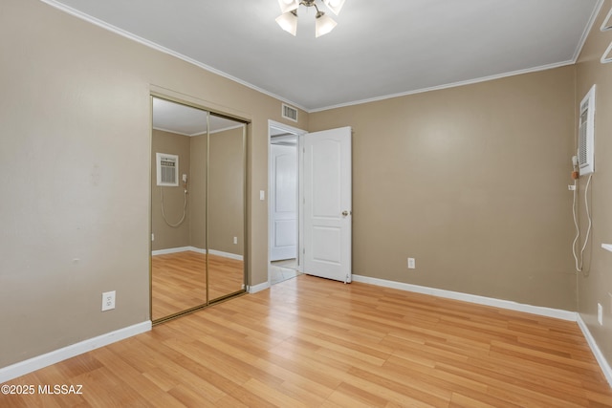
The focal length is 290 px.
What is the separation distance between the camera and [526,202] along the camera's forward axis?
3.00m

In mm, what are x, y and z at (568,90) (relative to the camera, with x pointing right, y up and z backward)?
(2589, 1123, -2818)

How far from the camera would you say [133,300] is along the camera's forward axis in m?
2.46

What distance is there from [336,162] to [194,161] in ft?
6.45

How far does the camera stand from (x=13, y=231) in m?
1.86

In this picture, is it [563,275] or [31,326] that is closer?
[31,326]

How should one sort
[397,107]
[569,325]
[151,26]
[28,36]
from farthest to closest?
[397,107]
[569,325]
[151,26]
[28,36]

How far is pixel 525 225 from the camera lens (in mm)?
3012

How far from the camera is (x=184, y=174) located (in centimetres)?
293

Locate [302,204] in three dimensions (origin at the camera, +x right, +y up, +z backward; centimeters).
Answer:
(-5, 0, -452)

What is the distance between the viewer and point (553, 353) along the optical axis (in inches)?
86.7

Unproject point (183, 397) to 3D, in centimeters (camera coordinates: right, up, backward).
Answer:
(-73, -116, -171)

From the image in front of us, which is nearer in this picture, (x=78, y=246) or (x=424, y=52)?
(x=78, y=246)

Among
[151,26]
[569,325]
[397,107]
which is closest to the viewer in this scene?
[151,26]

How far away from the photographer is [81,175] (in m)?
2.15

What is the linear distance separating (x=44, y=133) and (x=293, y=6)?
1.90 m

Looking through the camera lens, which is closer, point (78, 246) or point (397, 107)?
point (78, 246)

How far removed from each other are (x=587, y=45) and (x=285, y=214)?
173 inches

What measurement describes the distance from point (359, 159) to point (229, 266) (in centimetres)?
229

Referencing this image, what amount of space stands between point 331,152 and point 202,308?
2637 mm

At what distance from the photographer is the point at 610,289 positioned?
1.87m

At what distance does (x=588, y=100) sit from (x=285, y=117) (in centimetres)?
316

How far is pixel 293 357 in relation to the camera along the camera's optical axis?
2.13 meters
